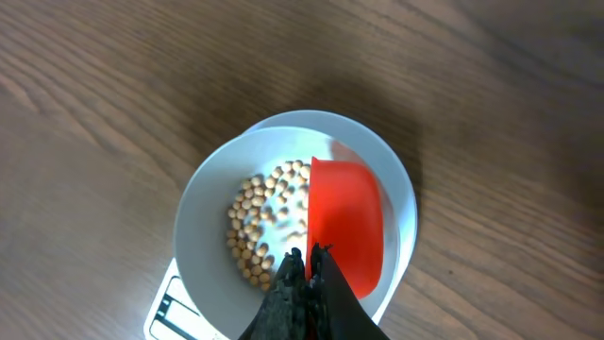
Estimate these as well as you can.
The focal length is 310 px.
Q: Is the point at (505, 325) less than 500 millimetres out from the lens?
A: Yes.
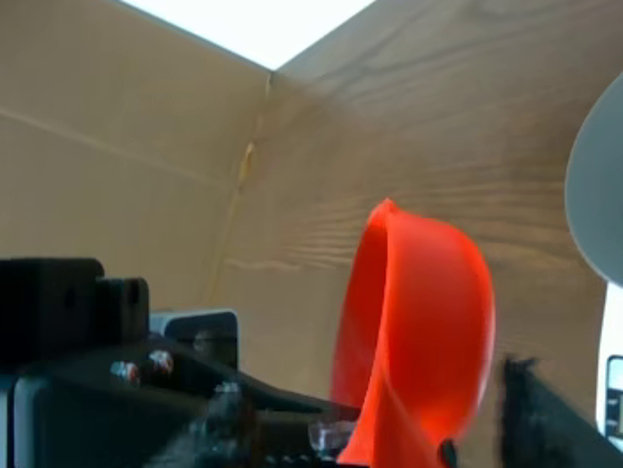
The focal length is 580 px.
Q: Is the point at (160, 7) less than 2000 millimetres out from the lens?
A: Yes.
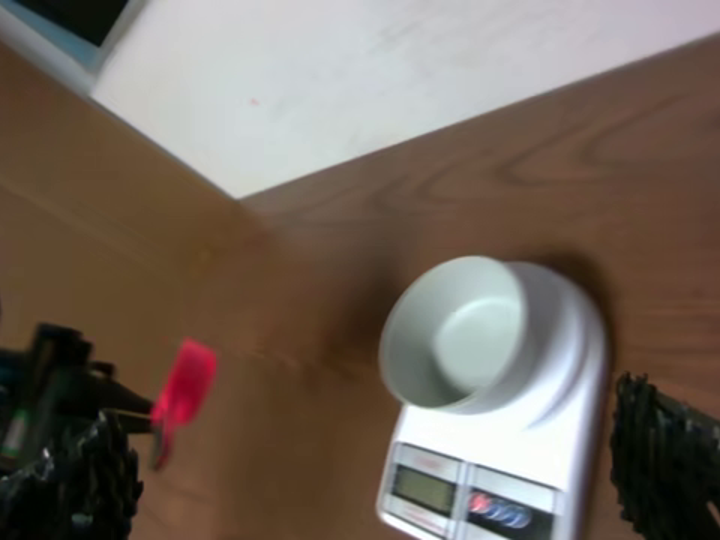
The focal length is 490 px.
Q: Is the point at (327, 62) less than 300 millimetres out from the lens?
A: No.
